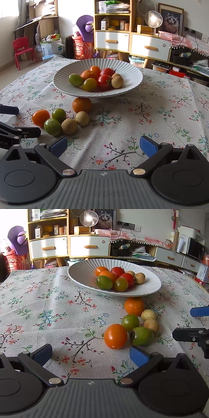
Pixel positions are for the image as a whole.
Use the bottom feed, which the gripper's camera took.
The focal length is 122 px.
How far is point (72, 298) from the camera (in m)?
0.236
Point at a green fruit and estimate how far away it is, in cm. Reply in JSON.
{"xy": [141, 336], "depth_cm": 14.8}
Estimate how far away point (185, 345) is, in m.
0.153
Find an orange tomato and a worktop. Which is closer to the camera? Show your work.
Orange tomato: pixel (115, 336), depth ≈ 14.5 cm
Worktop: pixel (29, 307), depth ≈ 21.3 cm
Comparison: 14.5 < 21.3
Closer: orange tomato
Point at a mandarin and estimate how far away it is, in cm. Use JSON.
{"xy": [134, 306], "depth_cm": 19.6}
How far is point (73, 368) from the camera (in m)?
0.134
